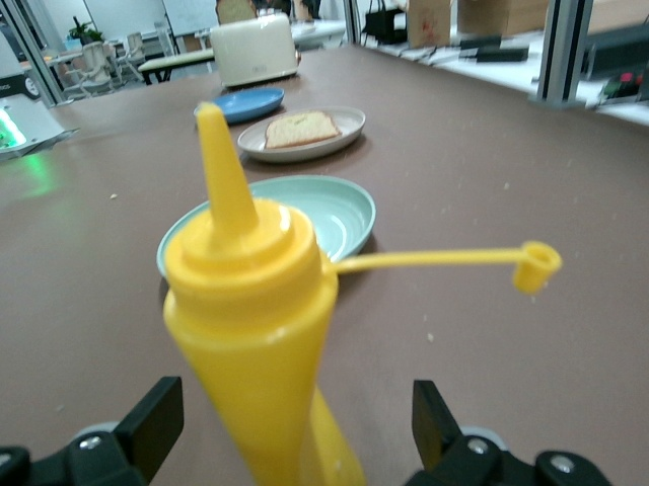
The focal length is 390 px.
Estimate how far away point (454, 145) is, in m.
0.52
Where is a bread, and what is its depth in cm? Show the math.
Pixel: (309, 127)
Edges: (265, 135), (333, 123)
Apparent size = √((333 - 265)² + (135 - 123)²) = 69 px
Physical size ≈ 10.7 cm
Distance = focal length × physical size / apparent size = 390 × 10.7 / 69 = 60.5 cm
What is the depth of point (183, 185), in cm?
54.8
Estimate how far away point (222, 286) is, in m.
0.08
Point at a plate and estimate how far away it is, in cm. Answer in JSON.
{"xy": [348, 118], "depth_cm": 63.2}
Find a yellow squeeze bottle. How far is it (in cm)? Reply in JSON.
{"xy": [254, 282], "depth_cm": 8.1}
